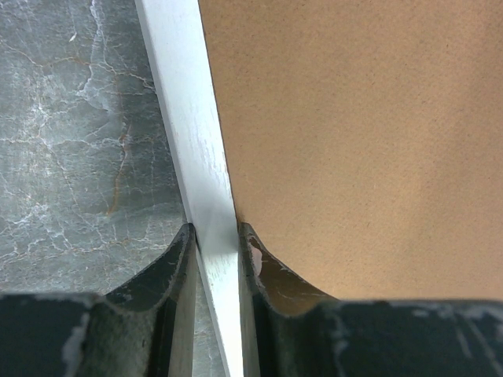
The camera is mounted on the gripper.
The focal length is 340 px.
(1) Please tell me the depth of the thin brown backing board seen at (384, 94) as seen from the camera. Measure in centimetres. Reply in plain English.
Solution: The depth is 15.0 cm.
(2) Lateral offset direction of the thin brown backing board relative to the TCP: left or right? Reply in plain English.
Solution: The answer is right.
